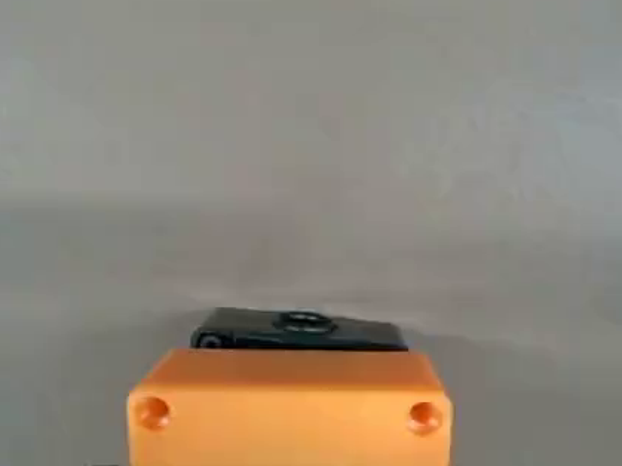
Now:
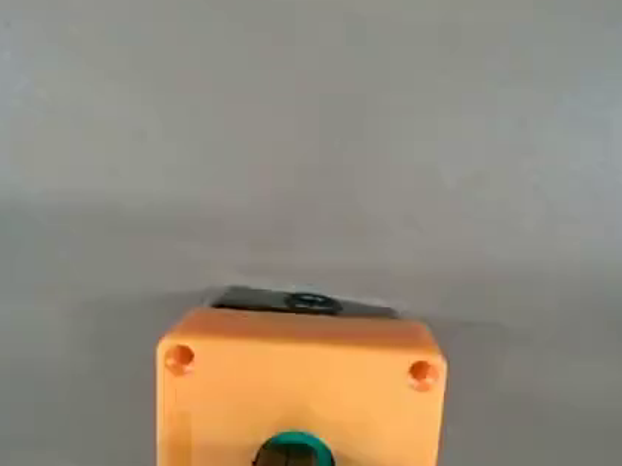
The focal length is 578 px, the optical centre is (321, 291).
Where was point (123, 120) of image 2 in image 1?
[94, 134]
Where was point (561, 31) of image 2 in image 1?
[565, 18]
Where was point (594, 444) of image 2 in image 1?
[615, 460]
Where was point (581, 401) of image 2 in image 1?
[599, 415]
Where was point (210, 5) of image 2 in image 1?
[181, 5]
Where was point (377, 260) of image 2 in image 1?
[374, 273]
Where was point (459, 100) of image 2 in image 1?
[456, 97]
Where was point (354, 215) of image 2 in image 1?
[347, 227]
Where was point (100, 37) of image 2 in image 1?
[64, 46]
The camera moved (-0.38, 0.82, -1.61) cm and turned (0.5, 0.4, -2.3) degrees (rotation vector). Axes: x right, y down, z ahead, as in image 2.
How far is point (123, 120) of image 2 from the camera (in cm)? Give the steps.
Same point in image 1: (94, 134)
Lens distortion: small
Corrected for the turn = (94, 134) rotated by (-0.5, -0.4, 2.3) degrees = (96, 130)
Parallax in x = 96 - 123 = -27 px
Pixels from centre = 96 - 321 = -225 px
Depth = (focal length * move right - pixels from centre * move ahead) / parallax = (578 * (-0.38) - (-225) * (-1.61)) / (-27) = (-219.64 - 362.25) / (-27) = -581.89 / (-27) = 21.6 cm
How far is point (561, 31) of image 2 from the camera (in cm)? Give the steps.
Same point in image 1: (565, 18)
Lens distortion: small
Corrected for the turn = (565, 18) rotated by (-0.5, -0.4, 2.3) degrees = (570, 35)
Parallax in x = 570 - 561 = 9 px, too small to triangulate
Depth ≈ 21.1 cm
